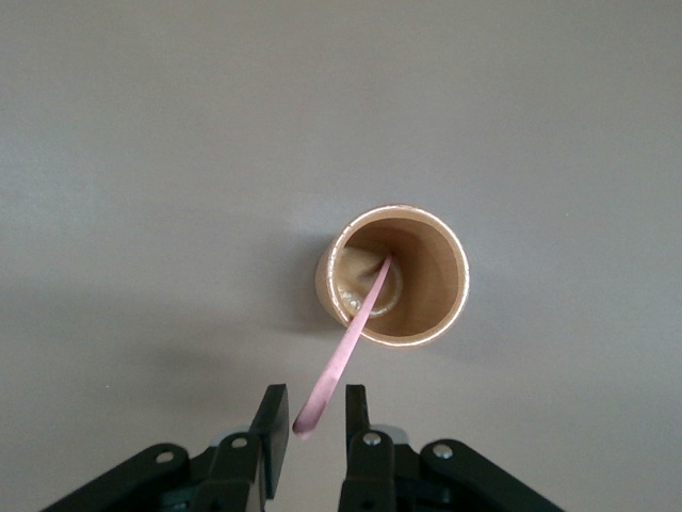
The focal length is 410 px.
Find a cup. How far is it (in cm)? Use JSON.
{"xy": [422, 298], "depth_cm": 27.1}
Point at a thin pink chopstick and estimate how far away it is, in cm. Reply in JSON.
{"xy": [311, 411], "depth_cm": 15.5}
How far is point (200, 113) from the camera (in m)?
0.34
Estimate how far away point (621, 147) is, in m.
0.38
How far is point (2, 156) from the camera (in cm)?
32.0
